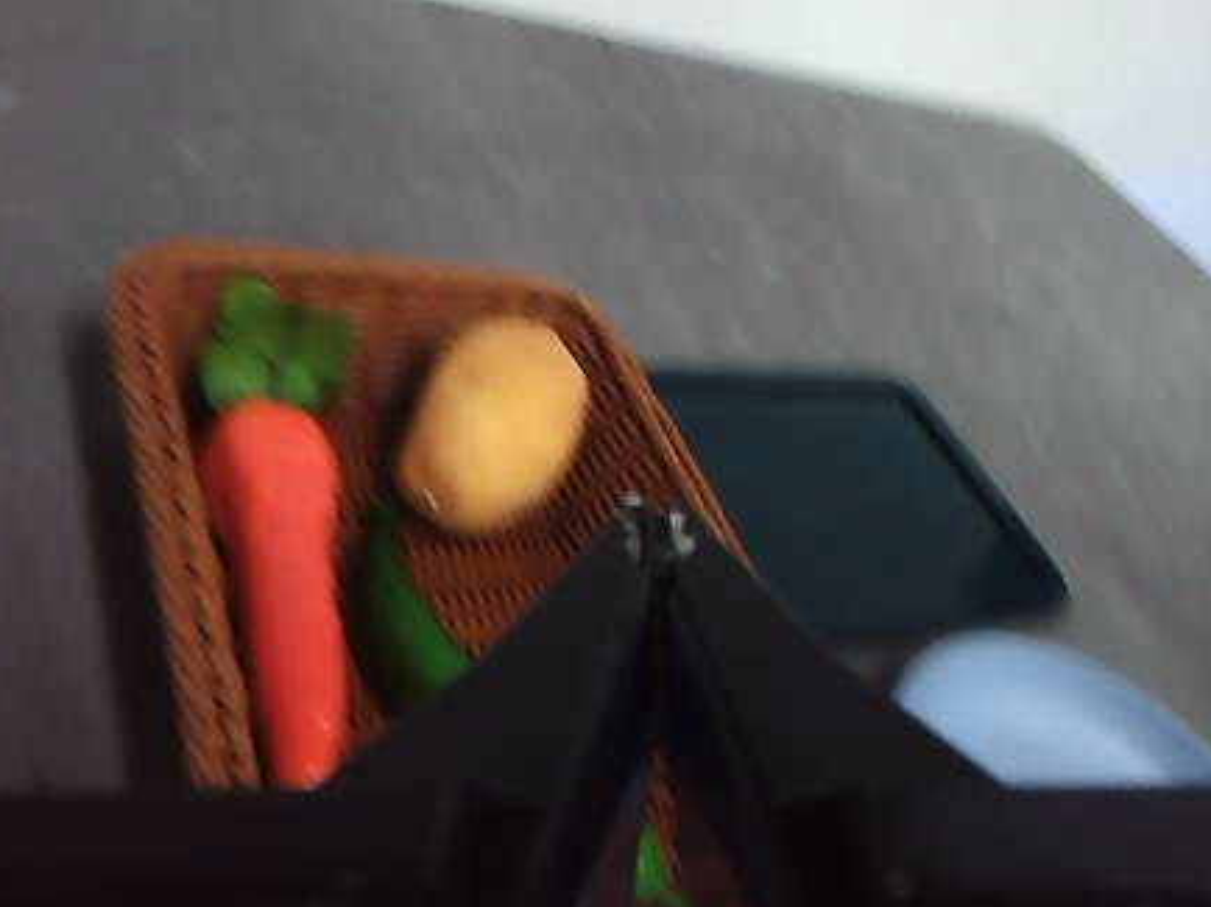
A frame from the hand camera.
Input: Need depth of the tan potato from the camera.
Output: 43.1 centimetres.
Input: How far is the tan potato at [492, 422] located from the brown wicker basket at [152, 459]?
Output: 11.1 centimetres.
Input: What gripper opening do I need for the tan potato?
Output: 6.1 centimetres.
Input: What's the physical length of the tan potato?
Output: 8.5 centimetres.
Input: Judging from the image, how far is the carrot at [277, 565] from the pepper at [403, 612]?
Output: 4.1 centimetres.
